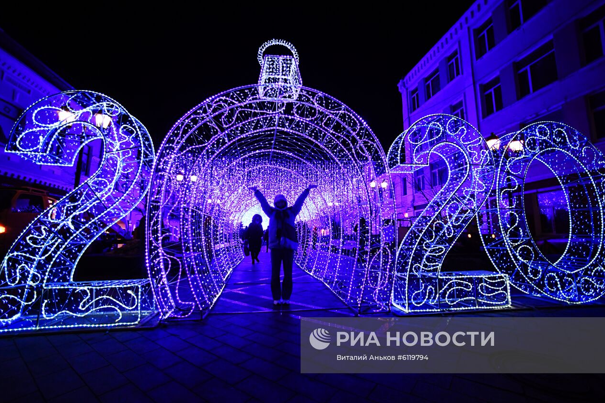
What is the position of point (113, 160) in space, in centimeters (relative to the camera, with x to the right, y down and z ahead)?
(-263, -57, 409)

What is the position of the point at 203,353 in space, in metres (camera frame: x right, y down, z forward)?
(-0.99, 1.51, 2.94)

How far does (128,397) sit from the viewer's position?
84.8 inches

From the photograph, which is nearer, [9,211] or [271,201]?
[9,211]

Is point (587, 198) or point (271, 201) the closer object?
point (587, 198)

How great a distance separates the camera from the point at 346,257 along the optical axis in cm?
1177

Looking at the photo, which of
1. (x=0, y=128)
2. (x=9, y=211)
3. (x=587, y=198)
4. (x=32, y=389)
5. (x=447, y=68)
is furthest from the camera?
(x=447, y=68)

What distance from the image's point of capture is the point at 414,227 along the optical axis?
453cm

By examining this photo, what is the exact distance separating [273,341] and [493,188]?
12.9 ft

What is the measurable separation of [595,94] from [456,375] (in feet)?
40.4

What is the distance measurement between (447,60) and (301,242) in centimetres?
1330

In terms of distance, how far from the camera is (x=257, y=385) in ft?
7.62

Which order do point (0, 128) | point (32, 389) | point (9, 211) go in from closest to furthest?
point (32, 389), point (9, 211), point (0, 128)

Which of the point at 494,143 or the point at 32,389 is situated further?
the point at 494,143

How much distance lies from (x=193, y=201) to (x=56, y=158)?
2.46 meters

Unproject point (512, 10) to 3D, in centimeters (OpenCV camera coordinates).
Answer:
(931, -849, 1315)

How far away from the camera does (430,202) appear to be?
4705 millimetres

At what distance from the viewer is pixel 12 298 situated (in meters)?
3.88

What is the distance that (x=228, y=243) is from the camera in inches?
455

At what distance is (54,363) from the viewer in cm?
272

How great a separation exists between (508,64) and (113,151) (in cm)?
1545

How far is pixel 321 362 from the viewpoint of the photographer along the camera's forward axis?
9.03ft

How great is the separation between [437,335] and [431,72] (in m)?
18.2
